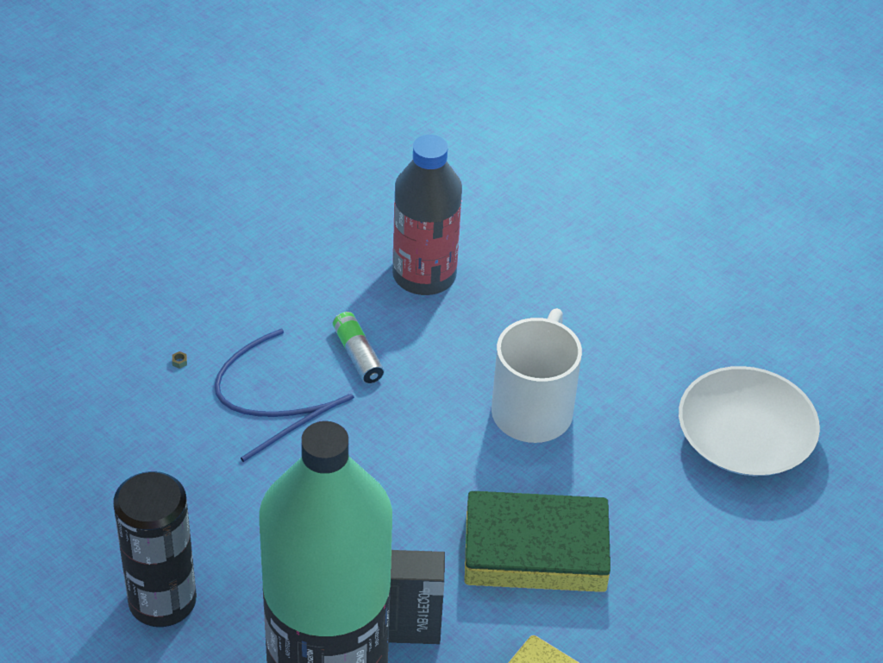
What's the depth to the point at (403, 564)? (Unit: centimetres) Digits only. 138
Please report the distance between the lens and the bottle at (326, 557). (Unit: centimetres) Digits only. 119
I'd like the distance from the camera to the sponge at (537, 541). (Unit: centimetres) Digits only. 147
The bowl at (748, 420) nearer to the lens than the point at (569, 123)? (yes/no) yes
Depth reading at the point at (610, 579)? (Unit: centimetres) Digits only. 148
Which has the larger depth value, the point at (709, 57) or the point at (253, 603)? point at (709, 57)
